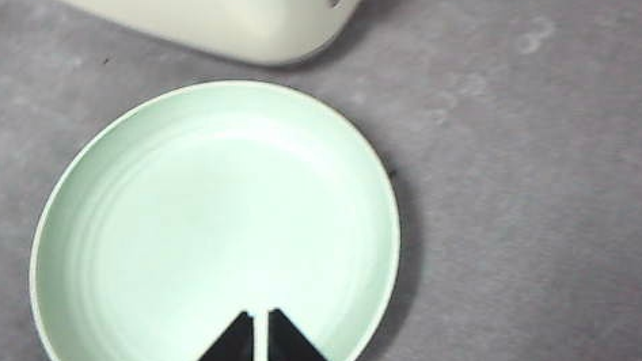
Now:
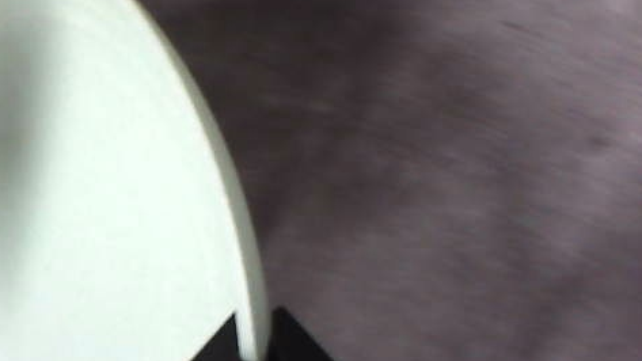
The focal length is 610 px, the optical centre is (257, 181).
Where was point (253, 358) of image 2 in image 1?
moved
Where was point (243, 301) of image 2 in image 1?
moved
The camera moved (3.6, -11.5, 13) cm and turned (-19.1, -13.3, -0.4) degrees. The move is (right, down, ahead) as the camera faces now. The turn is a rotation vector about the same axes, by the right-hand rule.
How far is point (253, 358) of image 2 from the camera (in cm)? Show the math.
Same point in image 1: it moved, so can't triangulate
Depth by eye: about 9.9 cm
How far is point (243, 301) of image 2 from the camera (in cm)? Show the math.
Same point in image 1: it moved, so can't triangulate
Depth by eye: about 9.9 cm
